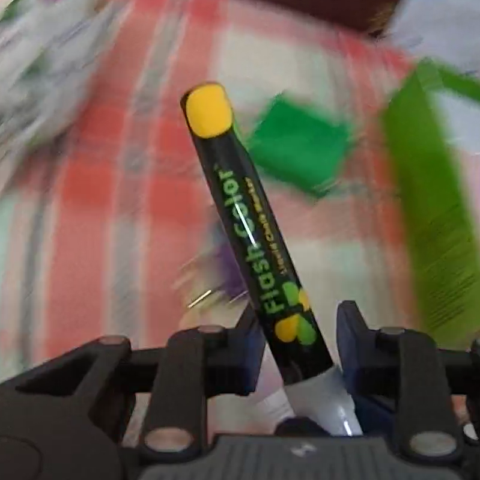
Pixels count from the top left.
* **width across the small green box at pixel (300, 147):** 6.0 cm
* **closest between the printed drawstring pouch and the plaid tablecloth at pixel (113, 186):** the printed drawstring pouch
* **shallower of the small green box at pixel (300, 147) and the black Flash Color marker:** the black Flash Color marker
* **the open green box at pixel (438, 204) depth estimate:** 26.6 cm
